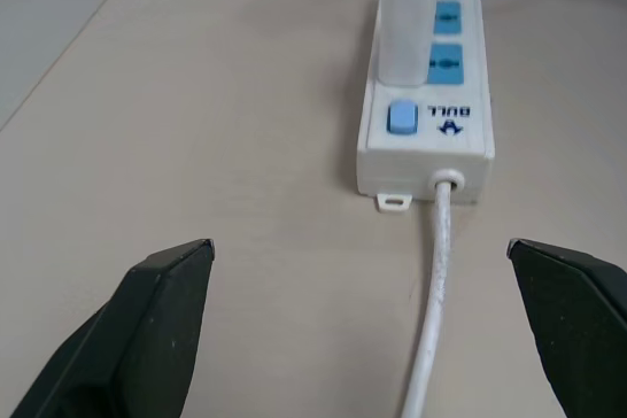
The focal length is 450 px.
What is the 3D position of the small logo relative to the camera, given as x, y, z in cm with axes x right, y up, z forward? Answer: (5.6, 4.0, 19.2)
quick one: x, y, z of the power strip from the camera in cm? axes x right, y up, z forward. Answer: (4.6, 3.7, 19.1)
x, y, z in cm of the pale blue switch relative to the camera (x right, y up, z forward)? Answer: (3.7, 4.9, 19.6)
